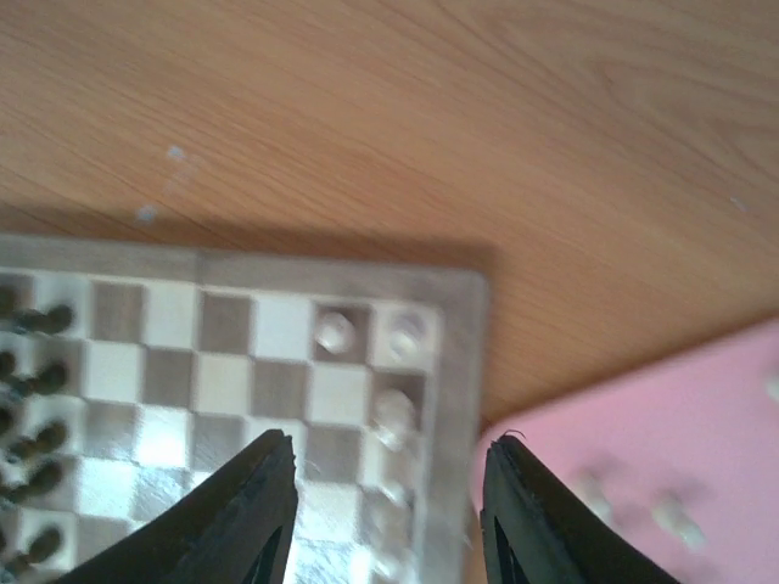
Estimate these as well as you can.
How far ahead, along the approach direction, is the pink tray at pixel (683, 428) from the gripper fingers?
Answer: Around 128 millimeters forward.
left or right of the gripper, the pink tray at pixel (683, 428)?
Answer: Going by the photo, right.
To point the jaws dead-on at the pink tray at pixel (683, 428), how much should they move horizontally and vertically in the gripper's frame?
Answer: You'd move 154 millimeters right and 105 millimeters down.
